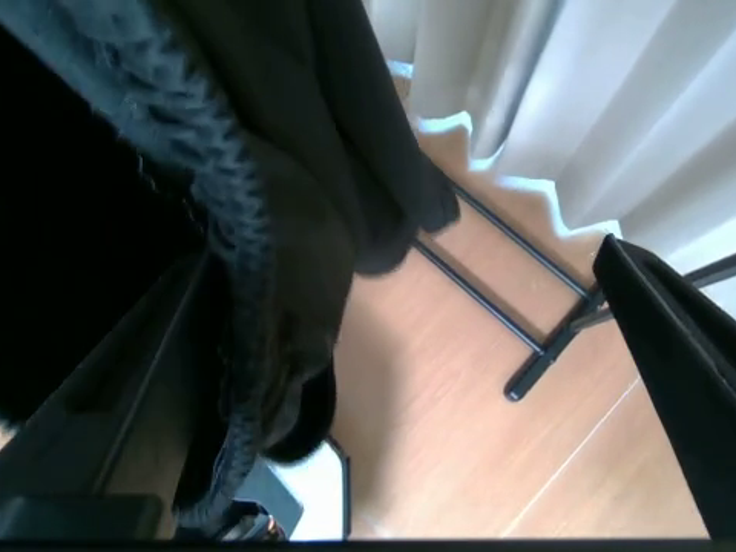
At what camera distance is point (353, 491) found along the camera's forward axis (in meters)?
1.07

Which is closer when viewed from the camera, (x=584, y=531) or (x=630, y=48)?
(x=630, y=48)

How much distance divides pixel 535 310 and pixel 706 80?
0.61 meters

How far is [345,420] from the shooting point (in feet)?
3.62

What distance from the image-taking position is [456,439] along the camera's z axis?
3.535ft

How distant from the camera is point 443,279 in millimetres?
1157

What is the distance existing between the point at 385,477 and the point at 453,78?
2.865ft

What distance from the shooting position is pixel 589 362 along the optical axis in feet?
3.56

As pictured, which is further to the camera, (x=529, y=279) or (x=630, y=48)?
(x=529, y=279)

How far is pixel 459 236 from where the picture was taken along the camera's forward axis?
3.839 ft

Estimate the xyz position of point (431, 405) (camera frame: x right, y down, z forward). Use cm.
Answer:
(14.2, 28.5, 109.8)

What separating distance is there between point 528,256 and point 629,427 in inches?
16.76

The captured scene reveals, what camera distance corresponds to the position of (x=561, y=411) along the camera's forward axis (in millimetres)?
1068

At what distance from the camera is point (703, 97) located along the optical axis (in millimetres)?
640

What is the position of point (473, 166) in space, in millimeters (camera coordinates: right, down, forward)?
(258, -269, 1213)

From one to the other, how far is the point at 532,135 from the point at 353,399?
0.67 meters

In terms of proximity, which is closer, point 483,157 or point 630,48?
point 630,48

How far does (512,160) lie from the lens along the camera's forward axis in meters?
1.10

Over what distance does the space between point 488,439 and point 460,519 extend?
0.572ft

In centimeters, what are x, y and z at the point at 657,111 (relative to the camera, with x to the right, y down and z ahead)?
(40.4, -23.1, 68.2)

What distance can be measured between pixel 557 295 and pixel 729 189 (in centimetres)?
44.2
